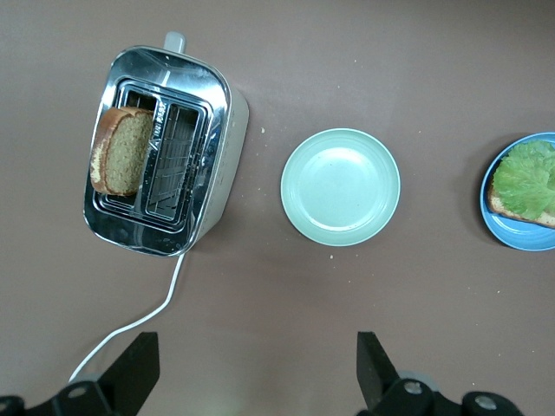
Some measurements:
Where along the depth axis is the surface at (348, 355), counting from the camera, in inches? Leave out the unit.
25.3
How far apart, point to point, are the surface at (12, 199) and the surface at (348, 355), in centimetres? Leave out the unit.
69.1
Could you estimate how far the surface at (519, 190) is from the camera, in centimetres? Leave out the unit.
54.3
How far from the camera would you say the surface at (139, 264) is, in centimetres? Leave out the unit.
62.5
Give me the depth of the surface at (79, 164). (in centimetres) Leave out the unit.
59.4
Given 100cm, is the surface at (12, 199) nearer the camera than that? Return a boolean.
true
